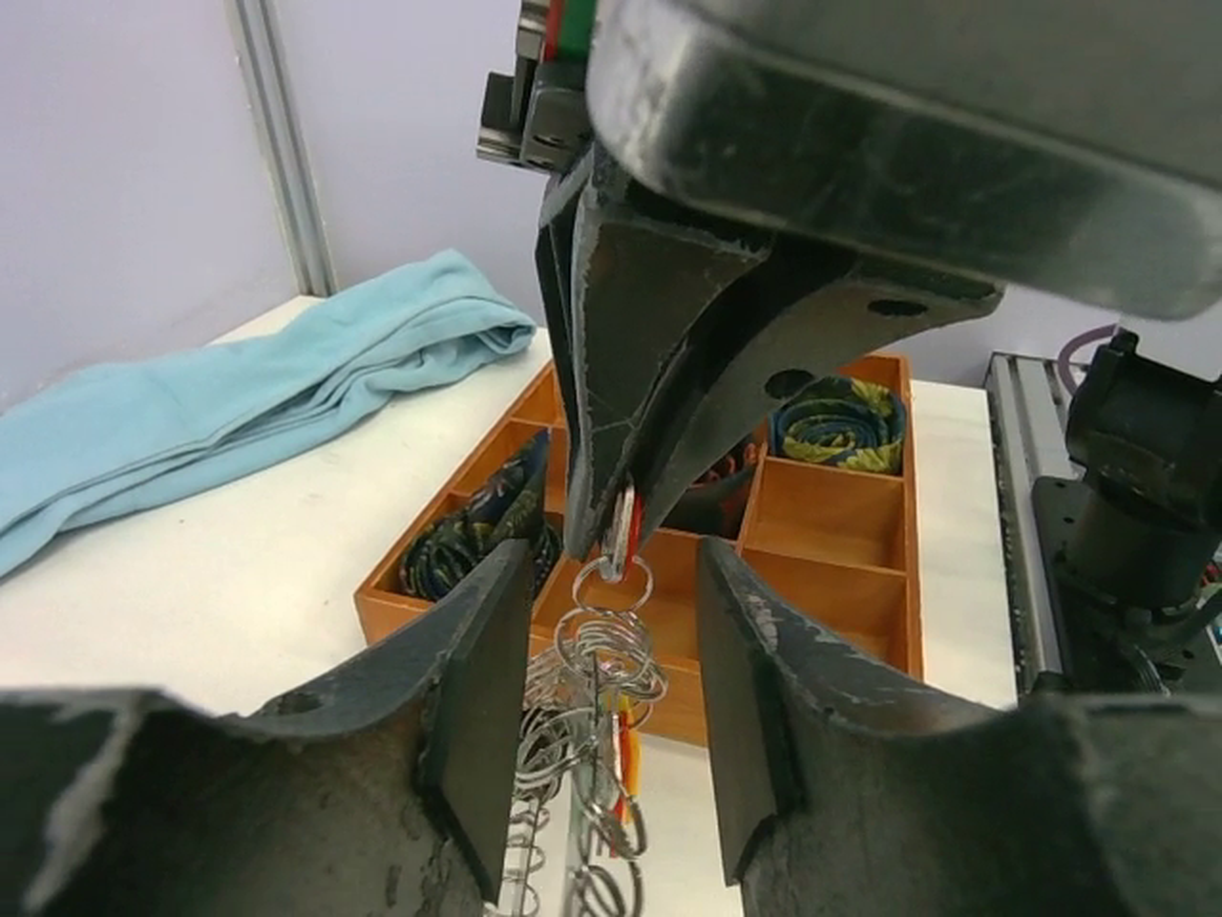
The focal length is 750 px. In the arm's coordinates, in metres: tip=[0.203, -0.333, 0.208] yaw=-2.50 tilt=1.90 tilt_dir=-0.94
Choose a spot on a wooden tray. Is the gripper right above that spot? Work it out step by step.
Wooden tray: pixel (829, 533)
Going straight down, the gripper lands at: (610, 553)
Offset right in the picture ~ 0.123 m
Offset up in the picture ~ 0.241 m
Picture right, in the arm's axes = (cos(yaw), sin(yaw)) = (cos(-2.50), sin(-2.50)) = (-0.801, -0.598)
Picture up, in the arm's axes = (-sin(yaw), cos(yaw)) = (0.598, -0.801)
Move = offset right * picture right + offset up * picture up = 0.123 * (-0.801, -0.598) + 0.241 * (0.598, -0.801) = (0.046, -0.267) m
Target = tip + move = (0.203, -0.333) + (0.046, -0.267) = (0.249, -0.600) m
Length of the move = sqrt(0.046**2 + (-0.267)**2) = 0.271 m
Lined up (within 0.02 m)? 0.271 >= 0.02, so no
